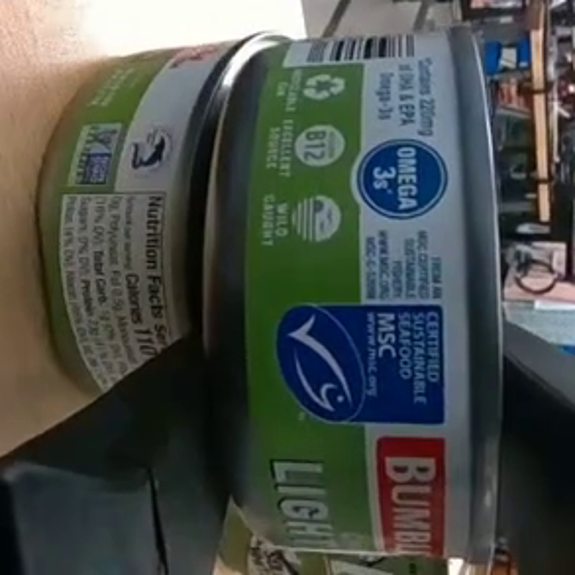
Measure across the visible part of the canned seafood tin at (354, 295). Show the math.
Actual span ≈ 3.9 cm
Endpoints: (205, 295), (497, 295)
Span in pixels = 497 - 205 = 292 px
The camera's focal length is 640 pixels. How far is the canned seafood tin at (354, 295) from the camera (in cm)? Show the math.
Distance from the camera = focal length · actual span / span in pixels = 640 · 3.9 / 292 = 8.5 cm
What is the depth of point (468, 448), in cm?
8.3
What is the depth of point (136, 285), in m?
0.11
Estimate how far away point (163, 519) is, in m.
0.06
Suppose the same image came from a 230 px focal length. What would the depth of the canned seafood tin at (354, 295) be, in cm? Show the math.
Distance from the camera = focal length · actual span / span in pixels = 230 · 3.9 / 292 = 3.1 cm
